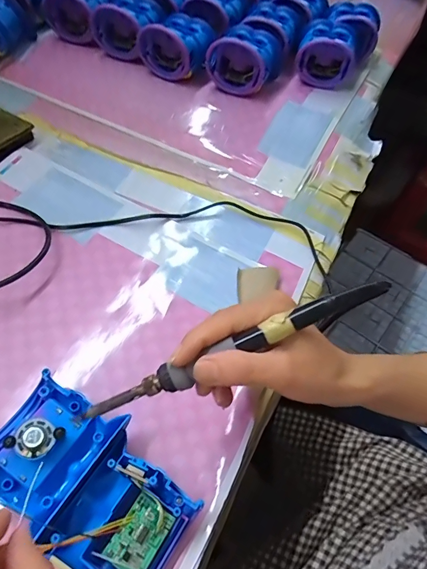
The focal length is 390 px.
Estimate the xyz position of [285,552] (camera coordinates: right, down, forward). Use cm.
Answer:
(7.7, 28.7, 41.5)

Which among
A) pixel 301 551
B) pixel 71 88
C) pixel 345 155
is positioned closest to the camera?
pixel 301 551

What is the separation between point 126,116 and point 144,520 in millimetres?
479

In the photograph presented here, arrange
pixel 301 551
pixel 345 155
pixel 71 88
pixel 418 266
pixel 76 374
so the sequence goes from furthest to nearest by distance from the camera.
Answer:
pixel 418 266 > pixel 71 88 > pixel 345 155 > pixel 301 551 > pixel 76 374

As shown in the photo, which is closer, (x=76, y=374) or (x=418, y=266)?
(x=76, y=374)

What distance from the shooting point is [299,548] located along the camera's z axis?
415 mm

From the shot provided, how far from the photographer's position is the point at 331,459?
0.497 metres

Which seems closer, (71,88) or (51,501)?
(51,501)

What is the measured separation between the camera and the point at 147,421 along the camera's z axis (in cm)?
31.5

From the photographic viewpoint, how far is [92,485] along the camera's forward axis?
0.279 meters

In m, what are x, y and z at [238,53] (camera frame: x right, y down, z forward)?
(0.032, -0.297, 0.495)

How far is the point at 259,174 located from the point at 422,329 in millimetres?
640

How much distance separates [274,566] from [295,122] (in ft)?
1.751

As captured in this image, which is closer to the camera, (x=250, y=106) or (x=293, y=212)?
(x=293, y=212)

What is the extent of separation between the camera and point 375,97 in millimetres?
580

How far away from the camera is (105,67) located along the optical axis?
0.561 m

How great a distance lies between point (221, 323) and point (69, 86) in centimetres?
48.1

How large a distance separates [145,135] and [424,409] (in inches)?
17.74

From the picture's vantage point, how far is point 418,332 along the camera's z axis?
0.890m

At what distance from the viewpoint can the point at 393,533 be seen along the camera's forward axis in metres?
0.367

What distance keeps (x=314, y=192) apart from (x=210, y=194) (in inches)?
5.12

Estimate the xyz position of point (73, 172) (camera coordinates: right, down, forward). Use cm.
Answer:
(-16.7, -13.3, 46.1)

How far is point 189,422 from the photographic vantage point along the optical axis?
31.6 centimetres
